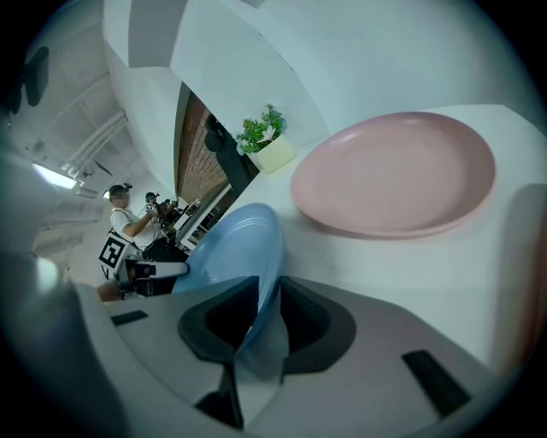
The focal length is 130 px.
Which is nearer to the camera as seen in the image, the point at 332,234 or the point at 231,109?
the point at 332,234

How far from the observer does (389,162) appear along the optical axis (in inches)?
5.13

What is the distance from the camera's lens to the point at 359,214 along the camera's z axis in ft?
0.395

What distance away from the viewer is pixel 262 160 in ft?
1.274

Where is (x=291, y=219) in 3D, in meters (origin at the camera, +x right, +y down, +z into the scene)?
(0.028, 0.006, 0.187)

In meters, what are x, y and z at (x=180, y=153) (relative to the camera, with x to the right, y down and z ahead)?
(-1.222, -0.820, 1.414)

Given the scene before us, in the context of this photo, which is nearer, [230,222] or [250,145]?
[230,222]

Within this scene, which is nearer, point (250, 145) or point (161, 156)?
point (250, 145)

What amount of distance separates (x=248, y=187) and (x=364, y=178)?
383 mm

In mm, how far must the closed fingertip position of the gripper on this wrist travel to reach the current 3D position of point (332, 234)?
79

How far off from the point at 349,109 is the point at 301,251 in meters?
0.379

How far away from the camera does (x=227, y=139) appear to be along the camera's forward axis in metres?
0.598

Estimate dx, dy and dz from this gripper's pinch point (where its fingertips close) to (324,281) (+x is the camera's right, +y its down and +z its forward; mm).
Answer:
(51, 4, -6)

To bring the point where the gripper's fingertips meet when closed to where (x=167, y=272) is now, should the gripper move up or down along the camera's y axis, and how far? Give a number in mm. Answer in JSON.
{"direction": "down", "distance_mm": 55}

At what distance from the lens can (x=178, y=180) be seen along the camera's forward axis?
101.72 inches

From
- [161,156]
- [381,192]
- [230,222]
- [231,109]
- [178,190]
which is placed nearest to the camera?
[381,192]

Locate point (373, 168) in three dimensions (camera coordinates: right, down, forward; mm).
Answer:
(136, -64, 145)

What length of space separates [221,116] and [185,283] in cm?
63.4

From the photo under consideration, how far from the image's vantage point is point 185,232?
102.4 centimetres

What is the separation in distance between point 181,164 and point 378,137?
2327 millimetres

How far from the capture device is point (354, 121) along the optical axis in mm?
271

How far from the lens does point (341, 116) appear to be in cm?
28.0

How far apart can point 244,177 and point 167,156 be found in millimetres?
1578

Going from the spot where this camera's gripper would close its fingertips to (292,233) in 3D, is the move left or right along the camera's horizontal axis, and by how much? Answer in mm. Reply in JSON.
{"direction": "right", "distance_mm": 33}

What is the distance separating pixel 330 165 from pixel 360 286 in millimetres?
193

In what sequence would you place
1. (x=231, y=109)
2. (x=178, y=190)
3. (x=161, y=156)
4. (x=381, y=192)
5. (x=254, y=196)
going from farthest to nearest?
(x=178, y=190) → (x=161, y=156) → (x=231, y=109) → (x=254, y=196) → (x=381, y=192)

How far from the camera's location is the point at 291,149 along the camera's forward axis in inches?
14.64
